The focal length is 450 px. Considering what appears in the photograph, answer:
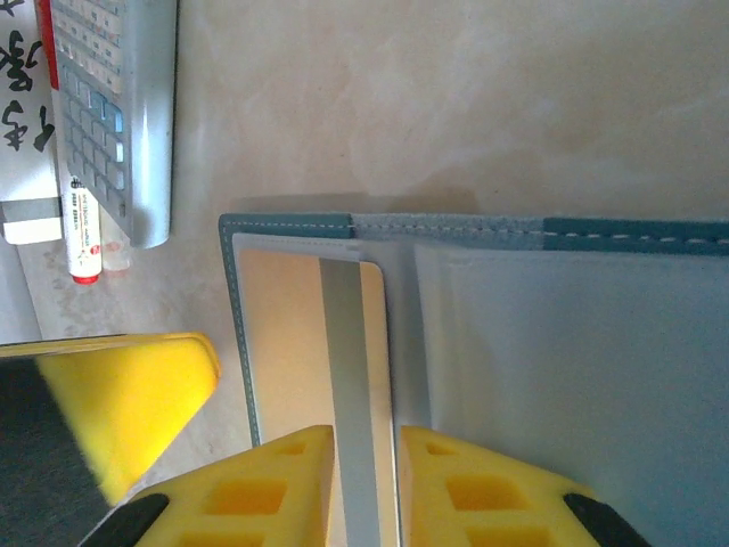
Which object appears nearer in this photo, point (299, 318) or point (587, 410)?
point (587, 410)

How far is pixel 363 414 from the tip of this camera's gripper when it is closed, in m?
0.016

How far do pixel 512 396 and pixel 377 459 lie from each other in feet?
0.143

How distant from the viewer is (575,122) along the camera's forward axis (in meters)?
0.067

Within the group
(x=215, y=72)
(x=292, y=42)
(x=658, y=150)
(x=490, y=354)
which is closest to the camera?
(x=658, y=150)

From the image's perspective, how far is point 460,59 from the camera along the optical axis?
78mm

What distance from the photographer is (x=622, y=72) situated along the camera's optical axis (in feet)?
0.202

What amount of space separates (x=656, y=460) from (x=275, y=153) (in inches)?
4.20

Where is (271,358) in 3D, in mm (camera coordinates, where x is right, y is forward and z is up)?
(-29, 138, -25)

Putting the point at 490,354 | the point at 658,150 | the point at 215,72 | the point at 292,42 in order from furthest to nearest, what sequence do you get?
the point at 215,72
the point at 292,42
the point at 490,354
the point at 658,150

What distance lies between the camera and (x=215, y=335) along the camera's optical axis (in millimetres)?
172

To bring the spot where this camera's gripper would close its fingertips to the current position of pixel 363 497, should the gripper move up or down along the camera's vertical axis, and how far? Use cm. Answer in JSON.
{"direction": "down", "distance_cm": 2.3}

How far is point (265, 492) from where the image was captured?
0.233 feet

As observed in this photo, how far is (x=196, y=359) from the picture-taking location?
12.0cm

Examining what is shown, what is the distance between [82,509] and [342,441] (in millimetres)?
59

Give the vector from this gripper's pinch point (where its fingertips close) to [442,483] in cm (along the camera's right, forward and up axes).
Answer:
(1.1, -2.6, 0.4)

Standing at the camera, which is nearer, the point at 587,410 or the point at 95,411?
the point at 587,410

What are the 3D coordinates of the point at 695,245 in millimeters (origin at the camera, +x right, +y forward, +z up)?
(44, 59, 4)

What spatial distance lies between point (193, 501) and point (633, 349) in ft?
0.222

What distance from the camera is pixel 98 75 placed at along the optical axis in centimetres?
15.0

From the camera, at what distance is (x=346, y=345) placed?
10.9cm

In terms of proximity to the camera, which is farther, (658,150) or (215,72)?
(215,72)

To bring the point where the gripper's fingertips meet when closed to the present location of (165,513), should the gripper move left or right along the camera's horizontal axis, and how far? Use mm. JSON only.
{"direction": "left", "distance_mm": 27}

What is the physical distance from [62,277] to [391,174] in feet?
1.120

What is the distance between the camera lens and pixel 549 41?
0.221 ft

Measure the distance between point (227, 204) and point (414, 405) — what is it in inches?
3.48

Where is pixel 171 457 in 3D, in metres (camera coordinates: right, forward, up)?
(-0.108, 0.248, -0.100)
